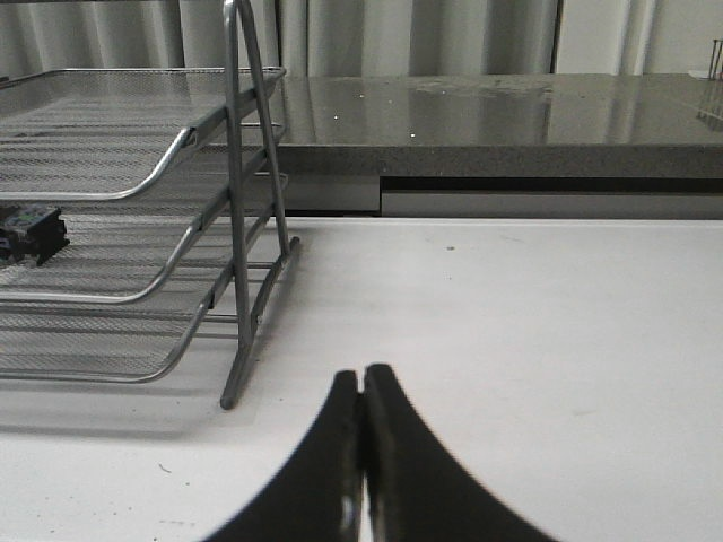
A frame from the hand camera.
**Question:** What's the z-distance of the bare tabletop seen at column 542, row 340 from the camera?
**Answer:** 456mm

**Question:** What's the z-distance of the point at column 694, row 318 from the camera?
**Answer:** 481mm

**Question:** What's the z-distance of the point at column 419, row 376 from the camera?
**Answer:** 417mm

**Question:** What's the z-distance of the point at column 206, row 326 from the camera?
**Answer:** 481mm

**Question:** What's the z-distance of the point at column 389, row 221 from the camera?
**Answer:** 688mm

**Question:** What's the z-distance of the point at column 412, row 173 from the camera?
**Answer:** 666mm

